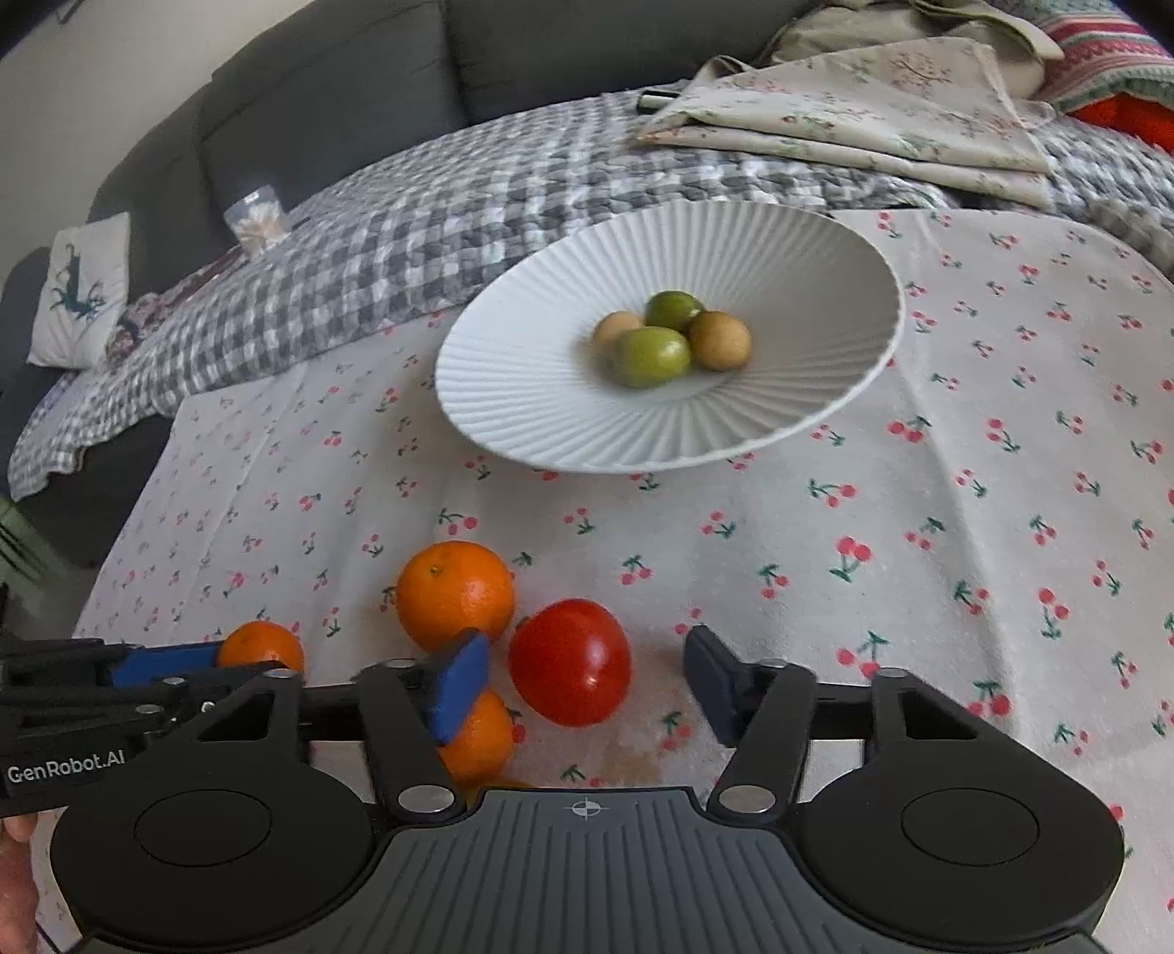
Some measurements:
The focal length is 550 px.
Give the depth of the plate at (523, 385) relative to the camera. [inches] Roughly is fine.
10 in
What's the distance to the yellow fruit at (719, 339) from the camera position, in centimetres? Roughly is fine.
23 cm
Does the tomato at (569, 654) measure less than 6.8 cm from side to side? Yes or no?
yes
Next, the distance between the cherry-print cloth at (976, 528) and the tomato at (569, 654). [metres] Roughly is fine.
0.15 m
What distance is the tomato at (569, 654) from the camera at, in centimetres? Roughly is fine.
16 cm
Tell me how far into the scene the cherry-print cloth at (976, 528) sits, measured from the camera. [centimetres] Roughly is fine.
16 cm
